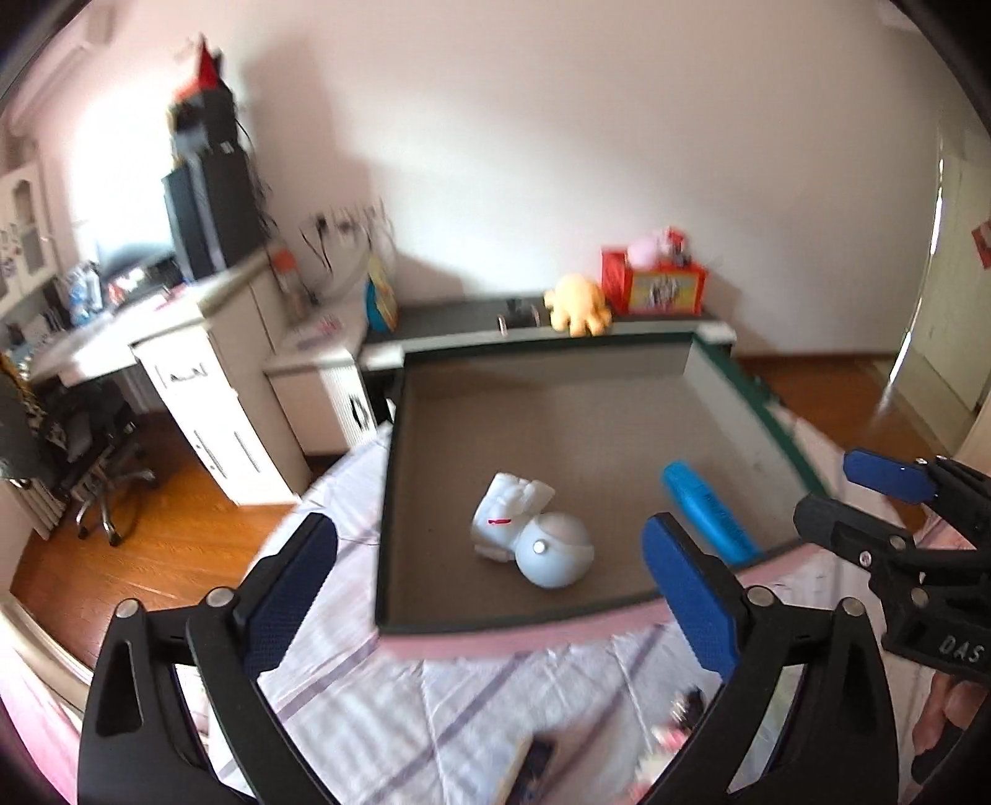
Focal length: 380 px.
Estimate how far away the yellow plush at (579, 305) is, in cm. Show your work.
Actual size ≈ 17.5 cm
Edges: (549, 315), (605, 298)
Size in pixels = sqrt((605 - 549)^2 + (315 - 298)^2) = 59 px
Distance = focal length * actual size / size in pixels = 380 * 17.5 / 59 = 112.7 cm
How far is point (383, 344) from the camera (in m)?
1.096
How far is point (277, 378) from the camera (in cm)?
100.5
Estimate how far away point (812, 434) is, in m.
0.281
